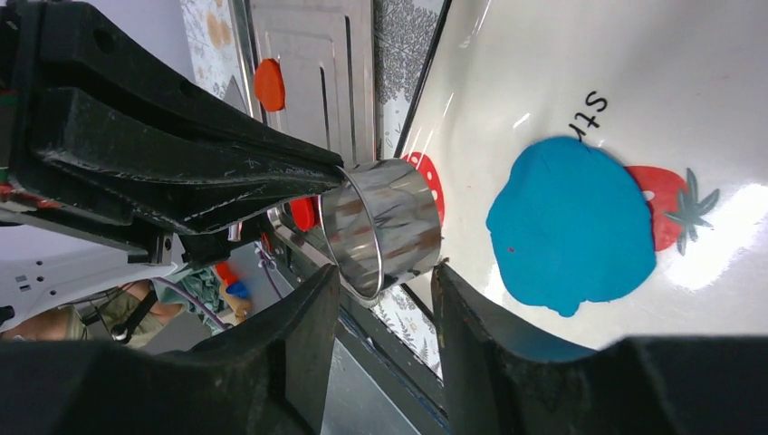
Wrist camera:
Could the fingertips reach the blue dough only by traveling more than 5.9 cm in a straight line? True or false?
True
The strawberry-print tray near (633, 77) to the right of fingertips? True or false?
True
Looking at the picture, is the blue dough down or up from the strawberry-print tray near (633, 77)? Just say which.
down
